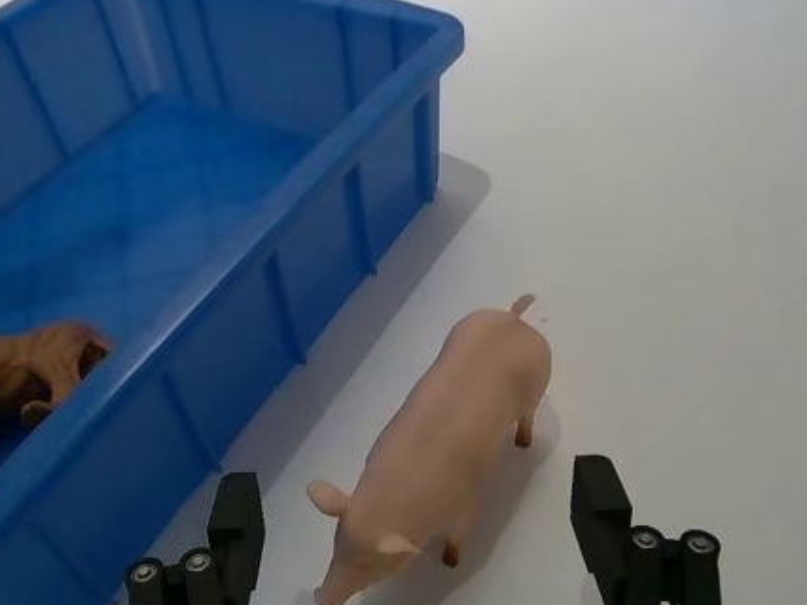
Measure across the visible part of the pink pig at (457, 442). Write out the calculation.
Actual size ≈ 8.9 cm
Opposite edges: (315, 598), (548, 343)
Size in pixels = sqrt((548 - 315)^2 + (598 - 343)^2) = 345 px
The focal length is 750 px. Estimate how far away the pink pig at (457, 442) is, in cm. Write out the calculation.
Depth = focal length * actual size / size in pixels = 750 * 8.9 / 345 = 19.3 cm
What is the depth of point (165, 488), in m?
0.211
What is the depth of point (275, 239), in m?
0.207
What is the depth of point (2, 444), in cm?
23.4
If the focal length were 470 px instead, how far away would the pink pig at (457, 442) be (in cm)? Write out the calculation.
Depth = focal length * actual size / size in pixels = 470 * 8.9 / 345 = 12.1 cm
